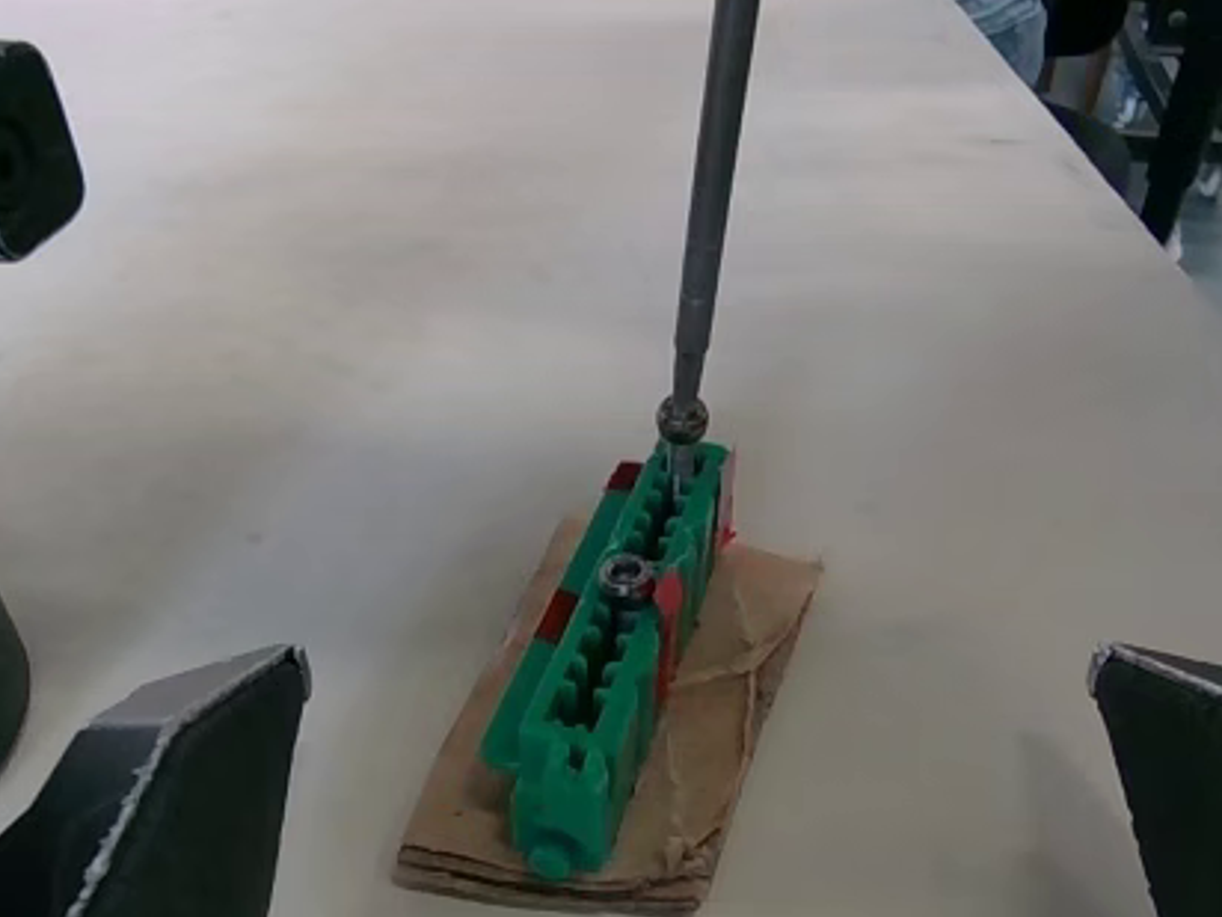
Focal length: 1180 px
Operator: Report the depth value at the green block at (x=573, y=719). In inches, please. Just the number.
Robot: 4.0
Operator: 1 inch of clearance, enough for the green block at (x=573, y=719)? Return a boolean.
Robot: true
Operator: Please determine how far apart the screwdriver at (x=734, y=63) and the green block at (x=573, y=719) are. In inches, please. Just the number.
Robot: 2.1
